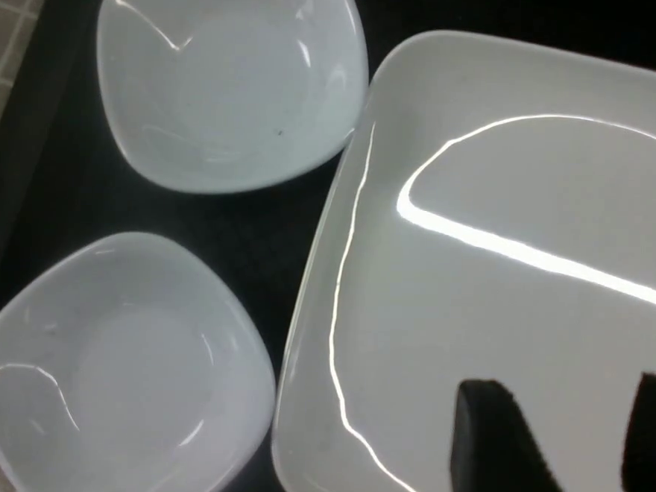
**How far away does the plate near 537,285 sit from the point where this was shot, in centimeters?**
Roughly 31.7 cm.

**How much distance separates the camera from pixel 299,328, in centimeters?**
Roughly 31.5 cm.

**distance from camera to pixel 640,234, in centimeters?**
Roughly 31.7 cm.

**Tell me the distance from the camera to pixel 205,250. Measure in centimeters.**
Roughly 33.3 cm.

